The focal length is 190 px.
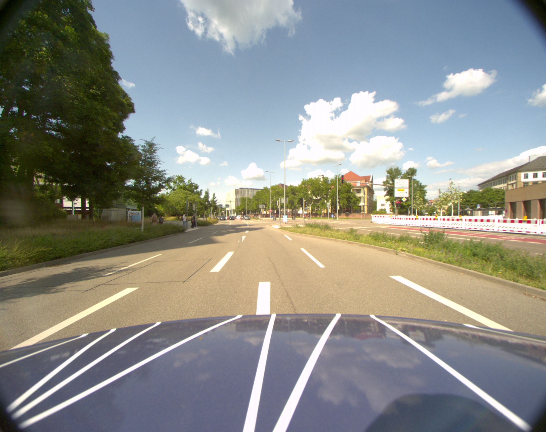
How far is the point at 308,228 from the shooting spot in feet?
61.4

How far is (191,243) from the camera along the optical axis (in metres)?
12.2

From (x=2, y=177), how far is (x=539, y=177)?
449 ft

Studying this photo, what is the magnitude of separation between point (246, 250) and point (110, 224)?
22045mm

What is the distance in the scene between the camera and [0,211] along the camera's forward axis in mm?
17350

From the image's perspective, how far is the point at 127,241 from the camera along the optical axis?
1039cm

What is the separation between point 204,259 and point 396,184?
2662 centimetres

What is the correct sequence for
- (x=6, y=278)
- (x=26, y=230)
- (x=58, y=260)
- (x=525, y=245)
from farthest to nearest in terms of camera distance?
1. (x=26, y=230)
2. (x=525, y=245)
3. (x=58, y=260)
4. (x=6, y=278)

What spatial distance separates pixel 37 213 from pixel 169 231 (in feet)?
57.1

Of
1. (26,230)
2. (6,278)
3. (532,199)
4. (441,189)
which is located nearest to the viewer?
(6,278)

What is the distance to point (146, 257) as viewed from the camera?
27.2ft

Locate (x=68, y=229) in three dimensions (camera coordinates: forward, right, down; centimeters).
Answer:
(1587, -1698, 97)

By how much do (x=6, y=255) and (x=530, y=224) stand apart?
86.4ft

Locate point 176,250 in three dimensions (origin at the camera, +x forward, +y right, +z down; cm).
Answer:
(971, -495, 163)

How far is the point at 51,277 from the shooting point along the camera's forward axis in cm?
579

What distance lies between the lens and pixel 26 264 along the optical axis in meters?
6.21

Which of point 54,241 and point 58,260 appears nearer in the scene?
point 58,260

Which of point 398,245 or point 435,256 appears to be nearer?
point 435,256

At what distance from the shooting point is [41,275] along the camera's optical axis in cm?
593

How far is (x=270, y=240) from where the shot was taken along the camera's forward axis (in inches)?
488

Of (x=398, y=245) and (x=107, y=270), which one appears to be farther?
(x=398, y=245)

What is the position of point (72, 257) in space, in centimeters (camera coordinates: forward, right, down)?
(759, -798, 157)

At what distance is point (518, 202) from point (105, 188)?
45.1m
